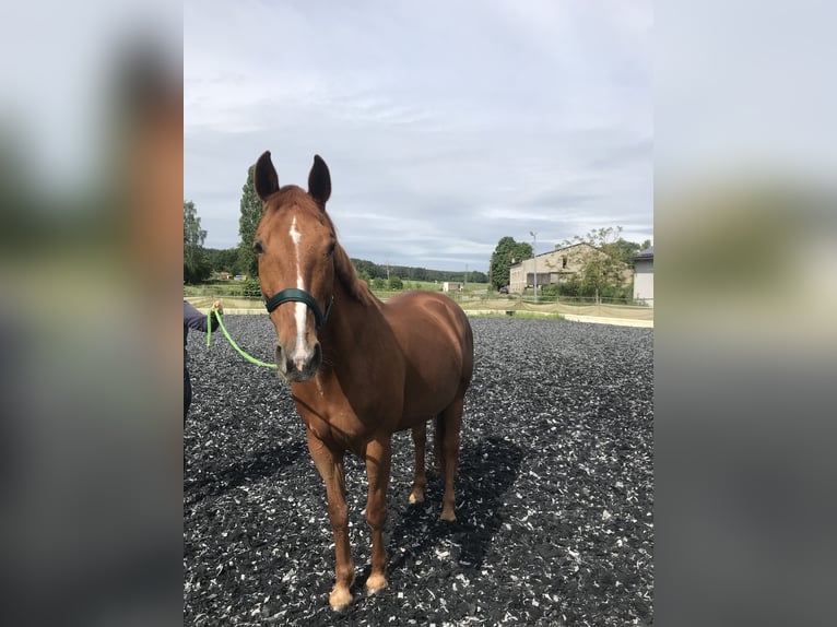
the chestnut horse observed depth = 1.83 m
